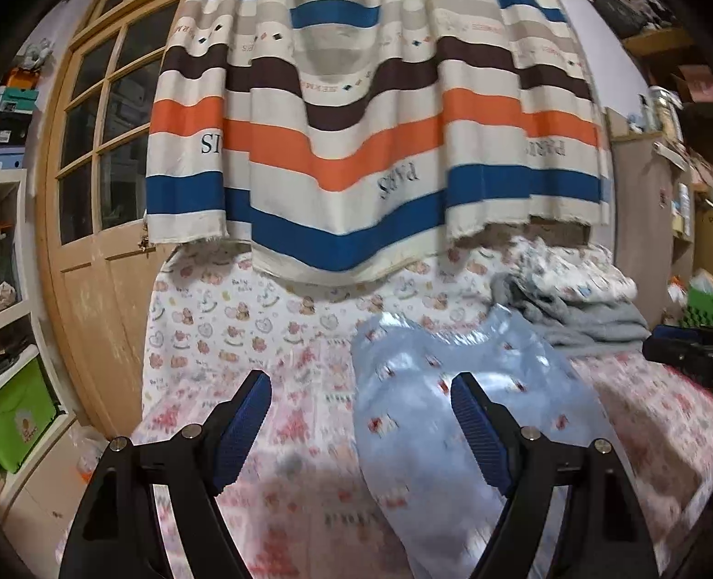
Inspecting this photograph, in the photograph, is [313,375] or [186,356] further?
[186,356]

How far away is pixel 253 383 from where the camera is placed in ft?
0.323

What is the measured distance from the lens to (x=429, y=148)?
457mm

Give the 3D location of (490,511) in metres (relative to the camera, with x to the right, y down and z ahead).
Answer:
(0.094, 0.154, 0.133)

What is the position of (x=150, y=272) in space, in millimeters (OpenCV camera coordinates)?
(-585, -55, 642)

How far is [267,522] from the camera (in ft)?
0.507

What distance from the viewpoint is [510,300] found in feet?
1.542

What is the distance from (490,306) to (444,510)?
0.476 m

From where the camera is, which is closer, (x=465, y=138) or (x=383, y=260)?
(x=465, y=138)

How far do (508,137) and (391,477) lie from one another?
1.768 ft

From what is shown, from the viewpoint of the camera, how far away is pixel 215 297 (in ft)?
1.620

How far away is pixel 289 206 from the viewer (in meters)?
0.404

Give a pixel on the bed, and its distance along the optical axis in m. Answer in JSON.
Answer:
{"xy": [222, 332], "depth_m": 0.513}

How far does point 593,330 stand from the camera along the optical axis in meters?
0.332

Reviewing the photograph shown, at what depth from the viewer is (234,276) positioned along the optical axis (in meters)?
0.488

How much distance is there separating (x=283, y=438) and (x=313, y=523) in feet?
0.380

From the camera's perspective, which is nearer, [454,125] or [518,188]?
[454,125]

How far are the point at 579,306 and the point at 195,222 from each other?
64.3cm
